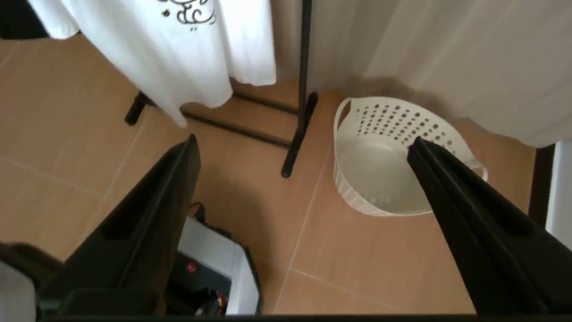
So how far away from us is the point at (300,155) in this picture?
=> 120.8cm
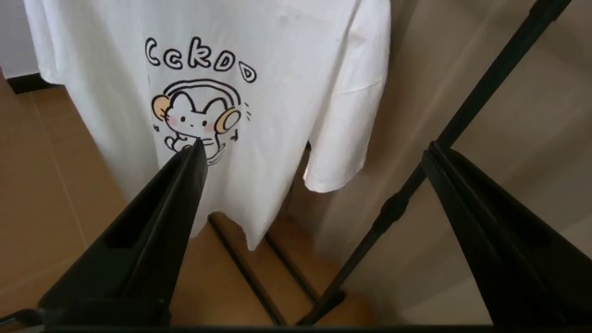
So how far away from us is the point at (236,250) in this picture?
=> 120.1cm
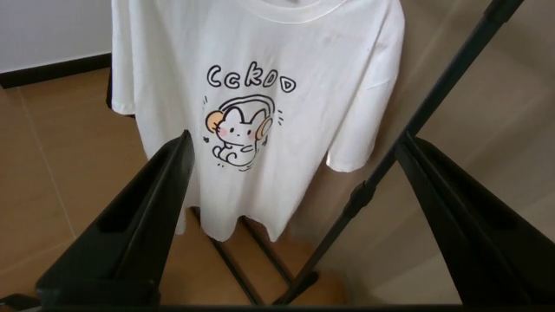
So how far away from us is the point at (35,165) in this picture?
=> 122.8cm
